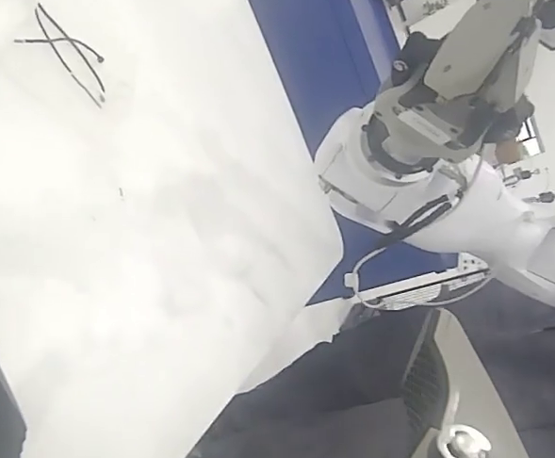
Query: depth from camera for the point at x=52, y=268
Result: Approximately 11.1 in
Query: Which is farther from the spot the photo was taken from, the point at x=180, y=184 or the point at x=188, y=429?
Result: The point at x=180, y=184
Query: Length of the straight line joining the point at x=163, y=201 and the point at x=150, y=72?
Result: Approximately 5.8 in
Query: What's the straight distance from the point at x=180, y=184 over to the point at x=425, y=350?
Result: Approximately 14.6 in
Query: From the point at x=52, y=268, how far is the point at x=171, y=233?
Result: Approximately 5.6 in
Query: Quick one: depth of the point at x=163, y=201?
Result: Approximately 16.3 in
Query: What distance is the point at x=150, y=72 from the camera at?
Result: Approximately 18.6 in
Query: distance from camera to the point at x=425, y=350?
Result: Approximately 4.4 in
